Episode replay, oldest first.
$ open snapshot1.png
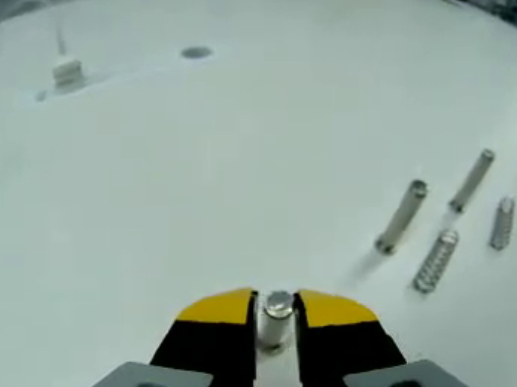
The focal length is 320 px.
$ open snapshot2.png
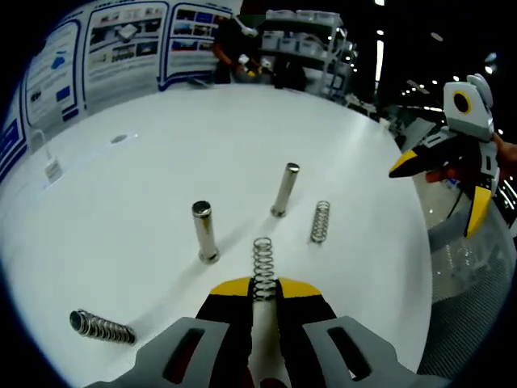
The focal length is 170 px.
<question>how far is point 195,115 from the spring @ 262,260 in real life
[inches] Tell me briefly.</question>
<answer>15.5 inches</answer>
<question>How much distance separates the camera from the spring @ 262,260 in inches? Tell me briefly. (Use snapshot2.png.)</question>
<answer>Depth: 5.3 inches.</answer>
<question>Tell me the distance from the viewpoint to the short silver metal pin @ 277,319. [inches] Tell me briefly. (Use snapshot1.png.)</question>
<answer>The camera is 4.6 inches from the short silver metal pin @ 277,319.</answer>
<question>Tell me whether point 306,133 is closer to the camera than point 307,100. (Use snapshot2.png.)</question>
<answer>yes</answer>
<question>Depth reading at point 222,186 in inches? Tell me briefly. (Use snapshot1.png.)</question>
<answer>About 9.1 inches.</answer>
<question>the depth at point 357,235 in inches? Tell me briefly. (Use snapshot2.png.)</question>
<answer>6.8 inches.</answer>
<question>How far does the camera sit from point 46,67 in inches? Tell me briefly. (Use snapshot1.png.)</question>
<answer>Close to 13.8 inches.</answer>
